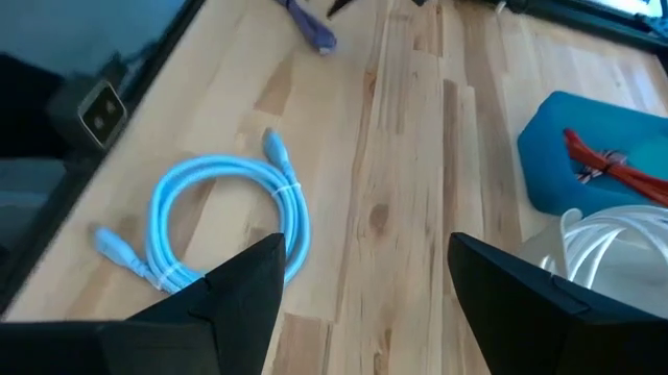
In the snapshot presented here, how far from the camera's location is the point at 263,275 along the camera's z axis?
0.08 m

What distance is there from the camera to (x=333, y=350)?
257 millimetres

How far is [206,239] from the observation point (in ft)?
0.91

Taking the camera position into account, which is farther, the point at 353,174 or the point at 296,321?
the point at 353,174

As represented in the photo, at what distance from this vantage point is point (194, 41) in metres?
0.38

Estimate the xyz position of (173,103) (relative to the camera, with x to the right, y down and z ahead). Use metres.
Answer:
(-0.165, -0.084, 0.332)

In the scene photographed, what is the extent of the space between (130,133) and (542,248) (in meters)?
0.37

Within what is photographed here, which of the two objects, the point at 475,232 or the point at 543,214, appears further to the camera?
the point at 543,214

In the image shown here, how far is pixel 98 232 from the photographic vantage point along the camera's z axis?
0.805ft

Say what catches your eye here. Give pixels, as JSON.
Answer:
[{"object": "light-blue cable", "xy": [224, 223]}]

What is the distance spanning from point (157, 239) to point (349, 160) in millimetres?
185

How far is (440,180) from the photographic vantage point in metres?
0.36

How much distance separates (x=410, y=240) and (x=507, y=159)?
0.17 m

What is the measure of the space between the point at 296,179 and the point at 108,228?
0.518 feet

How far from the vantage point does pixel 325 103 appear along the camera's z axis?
375 millimetres

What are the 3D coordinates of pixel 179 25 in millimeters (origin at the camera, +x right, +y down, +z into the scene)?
(-184, -186, 382)

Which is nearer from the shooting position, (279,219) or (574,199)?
(279,219)

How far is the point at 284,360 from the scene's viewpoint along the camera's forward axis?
0.25 metres
